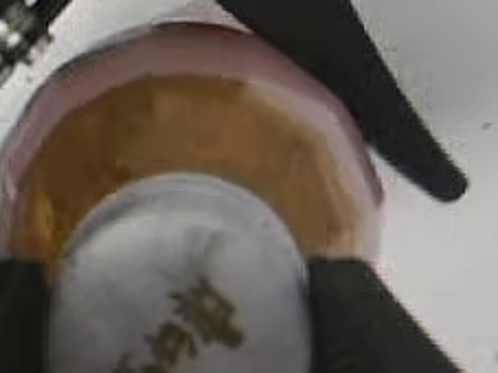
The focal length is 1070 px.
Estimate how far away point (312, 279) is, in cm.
11.1
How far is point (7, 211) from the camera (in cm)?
14.8
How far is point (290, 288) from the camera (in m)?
0.106
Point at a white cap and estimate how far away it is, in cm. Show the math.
Position in the image: (176, 323)
Endpoints: (49, 326), (310, 326)
Size in the image = 310 - 49 = 261 px
True size: about 2.6 cm
Depth = focal length * true size / size in the image = 1070 * 2.6 / 261 = 10.7 cm
